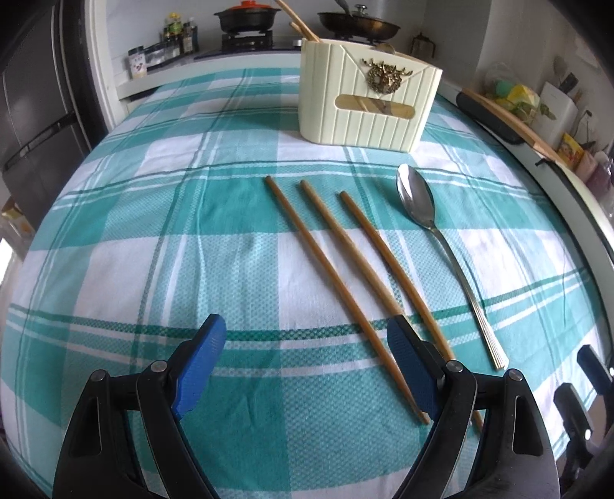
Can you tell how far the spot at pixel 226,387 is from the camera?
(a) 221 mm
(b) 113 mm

(b)

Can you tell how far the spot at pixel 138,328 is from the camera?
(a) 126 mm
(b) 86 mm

(a)

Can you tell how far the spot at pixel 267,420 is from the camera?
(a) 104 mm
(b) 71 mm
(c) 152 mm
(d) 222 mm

(a)

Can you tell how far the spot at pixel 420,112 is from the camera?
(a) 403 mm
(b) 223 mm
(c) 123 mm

(b)

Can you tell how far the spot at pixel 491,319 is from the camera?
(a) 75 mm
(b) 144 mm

(b)

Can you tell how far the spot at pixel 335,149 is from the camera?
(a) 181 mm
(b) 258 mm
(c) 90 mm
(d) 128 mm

(b)

